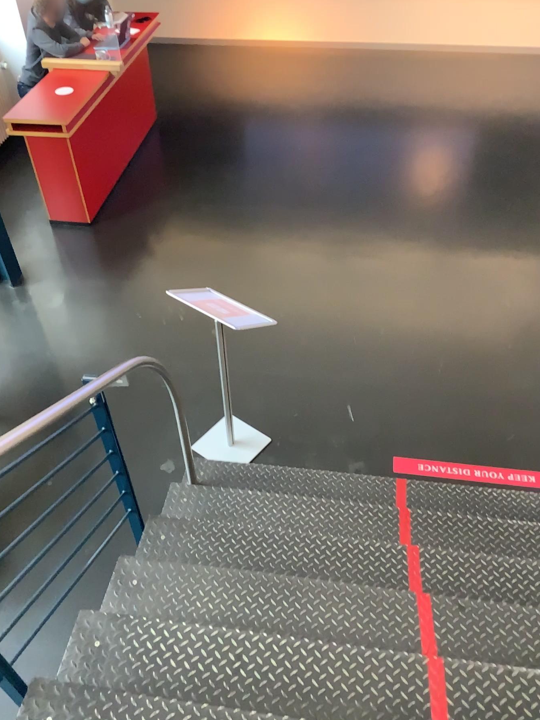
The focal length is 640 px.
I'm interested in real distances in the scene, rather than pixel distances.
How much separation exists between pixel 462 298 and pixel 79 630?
3434 millimetres

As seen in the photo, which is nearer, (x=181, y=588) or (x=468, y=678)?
(x=468, y=678)

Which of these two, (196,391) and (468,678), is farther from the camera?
(196,391)

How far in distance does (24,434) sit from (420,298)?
3.43 m

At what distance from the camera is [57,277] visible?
4833 mm

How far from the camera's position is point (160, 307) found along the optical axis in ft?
14.8

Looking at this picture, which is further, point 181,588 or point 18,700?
point 181,588

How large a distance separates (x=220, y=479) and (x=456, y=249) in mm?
2816

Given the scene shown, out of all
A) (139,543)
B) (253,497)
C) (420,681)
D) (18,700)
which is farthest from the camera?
(253,497)

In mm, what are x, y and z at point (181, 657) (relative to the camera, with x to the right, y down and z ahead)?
(-273, 918, 1976)

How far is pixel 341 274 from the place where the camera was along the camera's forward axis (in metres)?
4.77

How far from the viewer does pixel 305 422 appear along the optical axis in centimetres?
377

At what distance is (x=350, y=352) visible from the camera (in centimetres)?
418

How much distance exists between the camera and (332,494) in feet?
10.3

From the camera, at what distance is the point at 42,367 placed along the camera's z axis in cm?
414

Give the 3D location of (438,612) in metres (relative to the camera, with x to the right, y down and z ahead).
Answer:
(0.59, 0.88, 2.23)

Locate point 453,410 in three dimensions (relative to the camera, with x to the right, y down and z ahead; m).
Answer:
(1.09, 0.30, 3.80)

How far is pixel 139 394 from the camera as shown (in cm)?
382

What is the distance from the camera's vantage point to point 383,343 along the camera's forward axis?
4.23 m

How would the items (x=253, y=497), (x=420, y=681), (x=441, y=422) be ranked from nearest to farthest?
(x=420, y=681), (x=253, y=497), (x=441, y=422)

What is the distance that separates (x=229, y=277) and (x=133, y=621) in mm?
2957

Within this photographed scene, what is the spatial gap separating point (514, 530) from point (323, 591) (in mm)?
1021

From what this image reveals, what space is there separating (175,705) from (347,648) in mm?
575
